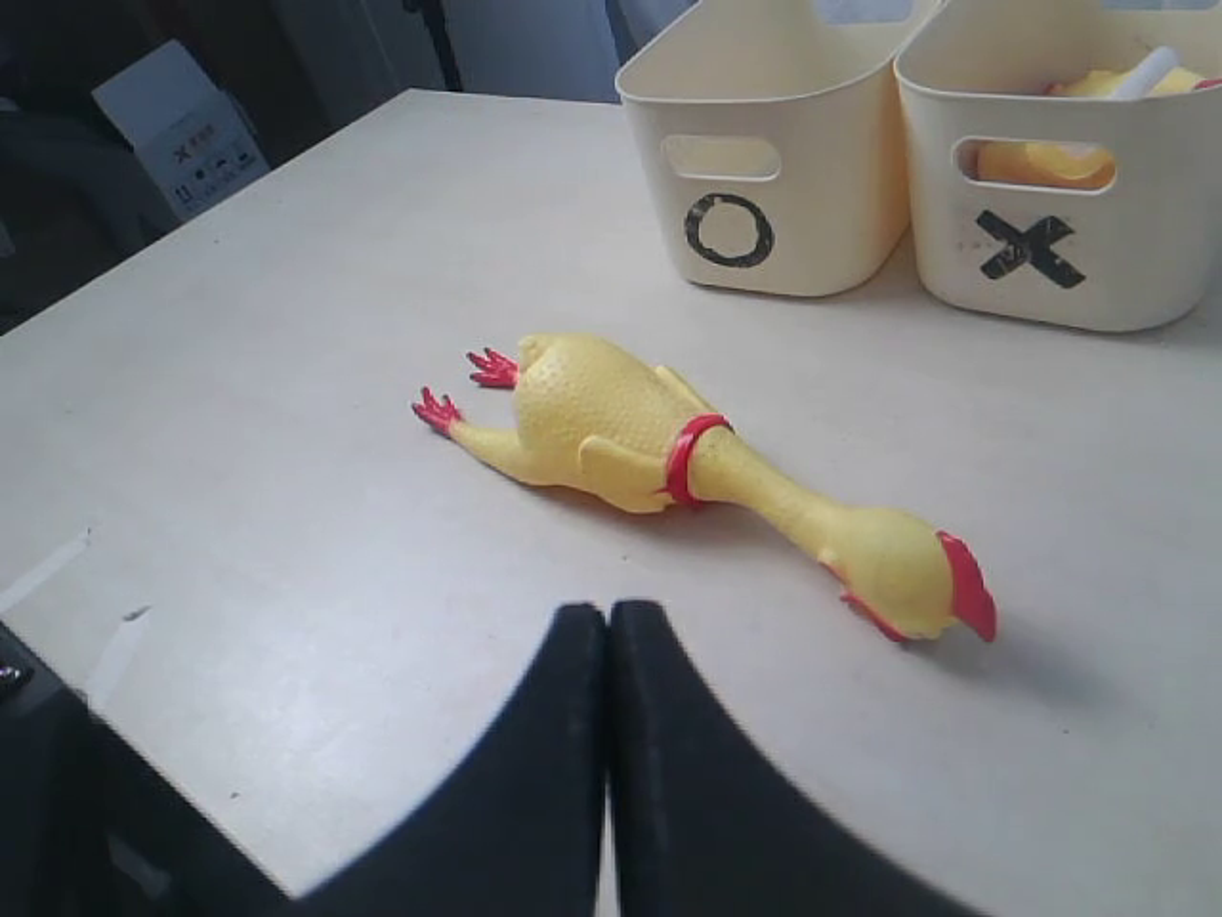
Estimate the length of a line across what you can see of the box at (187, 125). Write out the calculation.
Real size: about 20.0 cm
Opposite edges: (139, 160), (228, 97)
Size in the image = sqrt((228 - 139)^2 + (160 - 97)^2) = 109 px
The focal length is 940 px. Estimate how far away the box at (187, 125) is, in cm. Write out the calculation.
Distance from the camera = focal length * real size / size in the image = 940 * 20.0 / 109 = 172.5 cm
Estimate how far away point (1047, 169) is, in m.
0.513
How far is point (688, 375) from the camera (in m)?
0.590
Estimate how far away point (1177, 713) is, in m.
0.360
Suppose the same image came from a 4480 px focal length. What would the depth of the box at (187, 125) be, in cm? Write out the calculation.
Distance from the camera = focal length * real size / size in the image = 4480 * 20.0 / 109 = 822.0 cm
